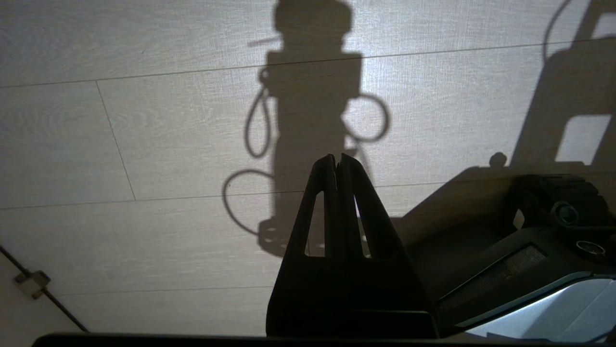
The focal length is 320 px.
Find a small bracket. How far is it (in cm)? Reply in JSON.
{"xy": [31, 282], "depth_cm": 57.8}
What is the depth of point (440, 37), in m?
0.415
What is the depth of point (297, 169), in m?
0.495
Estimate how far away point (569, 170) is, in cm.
48.3
